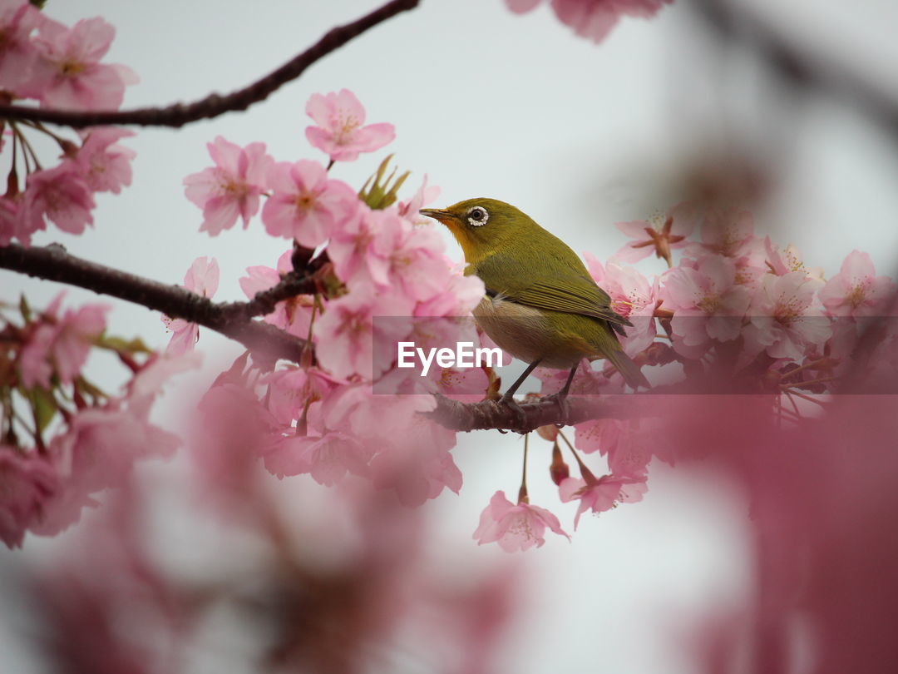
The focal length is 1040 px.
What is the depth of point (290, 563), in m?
0.51
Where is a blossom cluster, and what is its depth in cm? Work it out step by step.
Location: (335, 317)
Opposite edges: (310, 99), (357, 473)
Apparent size = sqrt((357 - 310)^2 + (473 - 99)^2) = 377 px
Real size ≈ 15.0 cm
Distance from the camera = focal length * real size / apparent size = 1040 * 15.0 / 377 = 41.4 cm
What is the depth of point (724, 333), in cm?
48.7
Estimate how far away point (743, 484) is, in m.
0.33
